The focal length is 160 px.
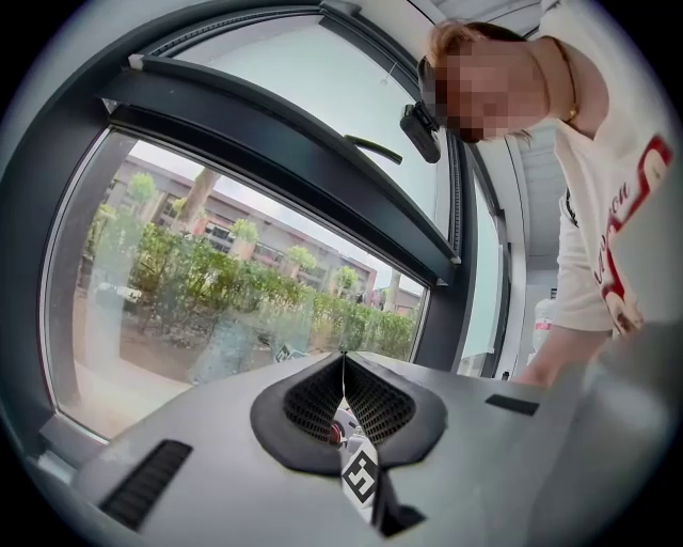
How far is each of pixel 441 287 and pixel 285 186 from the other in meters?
0.481

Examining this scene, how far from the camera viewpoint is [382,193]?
260 mm

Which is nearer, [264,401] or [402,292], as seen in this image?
[264,401]

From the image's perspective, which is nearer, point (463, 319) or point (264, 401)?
point (264, 401)

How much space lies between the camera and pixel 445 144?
54.7cm

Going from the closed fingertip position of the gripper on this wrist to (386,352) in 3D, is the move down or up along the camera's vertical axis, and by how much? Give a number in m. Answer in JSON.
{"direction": "down", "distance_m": 0.173}

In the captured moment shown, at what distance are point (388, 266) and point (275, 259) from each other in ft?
0.872

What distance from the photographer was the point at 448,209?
1.511ft

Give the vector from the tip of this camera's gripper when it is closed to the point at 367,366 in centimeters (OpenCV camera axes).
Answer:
(0.6, 0.2, -2.8)

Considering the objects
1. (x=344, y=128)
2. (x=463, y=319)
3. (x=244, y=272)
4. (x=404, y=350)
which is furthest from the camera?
(x=404, y=350)

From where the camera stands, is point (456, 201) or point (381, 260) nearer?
point (381, 260)

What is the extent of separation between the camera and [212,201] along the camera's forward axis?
211 mm

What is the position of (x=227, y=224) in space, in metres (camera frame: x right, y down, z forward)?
(-0.187, -0.074, 0.227)

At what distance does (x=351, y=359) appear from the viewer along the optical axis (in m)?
0.094

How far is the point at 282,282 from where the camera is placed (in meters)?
0.276

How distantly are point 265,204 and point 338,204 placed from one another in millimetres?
131

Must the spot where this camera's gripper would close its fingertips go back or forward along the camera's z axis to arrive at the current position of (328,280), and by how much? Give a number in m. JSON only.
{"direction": "forward", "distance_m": 0.208}

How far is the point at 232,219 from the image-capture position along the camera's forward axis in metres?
0.229

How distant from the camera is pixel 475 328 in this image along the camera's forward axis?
83.5 centimetres

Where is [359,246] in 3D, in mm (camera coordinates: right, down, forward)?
(36, -51, 341)

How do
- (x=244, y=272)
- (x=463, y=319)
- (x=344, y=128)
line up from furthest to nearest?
(x=463, y=319), (x=344, y=128), (x=244, y=272)

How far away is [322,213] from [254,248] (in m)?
0.130

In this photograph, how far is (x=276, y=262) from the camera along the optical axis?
269mm

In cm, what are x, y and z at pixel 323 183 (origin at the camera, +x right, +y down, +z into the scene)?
(-2.5, -11.8, 20.3)

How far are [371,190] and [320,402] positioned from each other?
27.6cm

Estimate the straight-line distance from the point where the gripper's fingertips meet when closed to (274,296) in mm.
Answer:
204

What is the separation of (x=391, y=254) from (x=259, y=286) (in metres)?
0.269
